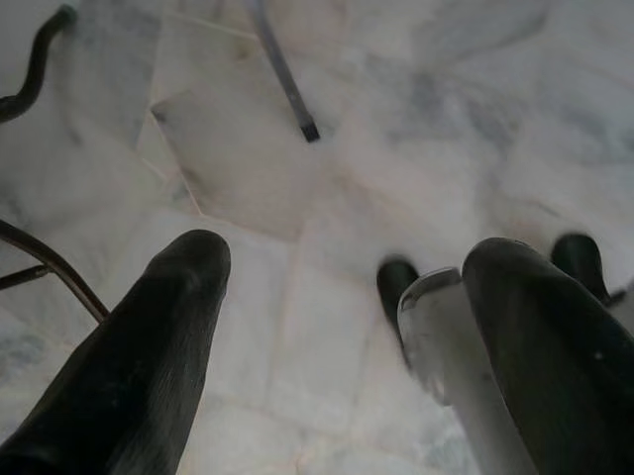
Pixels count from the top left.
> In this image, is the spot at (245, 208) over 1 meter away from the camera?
No
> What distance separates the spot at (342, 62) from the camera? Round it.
Around 0.63 meters
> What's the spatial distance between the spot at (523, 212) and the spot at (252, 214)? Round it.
Around 0.42 meters
